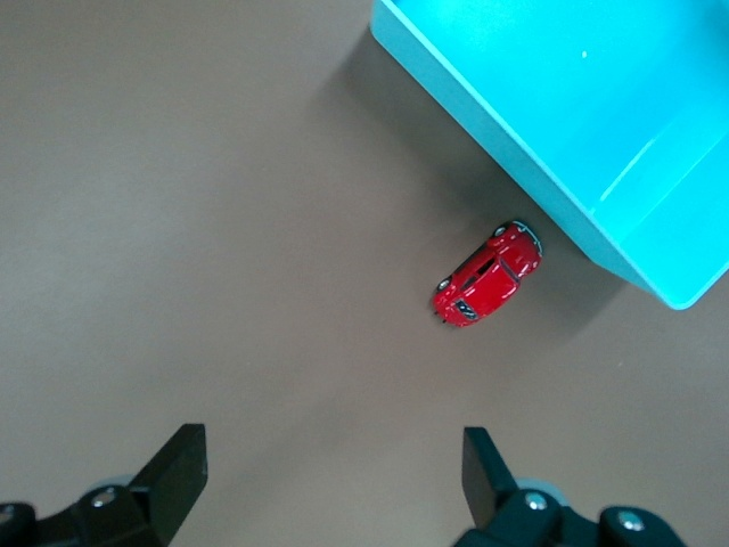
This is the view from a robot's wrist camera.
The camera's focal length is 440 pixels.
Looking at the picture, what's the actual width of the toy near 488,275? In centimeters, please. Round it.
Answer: 5 cm, roughly.
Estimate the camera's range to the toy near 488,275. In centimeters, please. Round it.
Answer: Close to 38 cm.
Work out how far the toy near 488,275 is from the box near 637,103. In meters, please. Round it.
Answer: It's about 0.21 m.
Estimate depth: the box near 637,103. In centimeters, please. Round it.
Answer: Its depth is about 39 cm.
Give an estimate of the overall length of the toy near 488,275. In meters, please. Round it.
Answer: My estimate is 0.11 m.
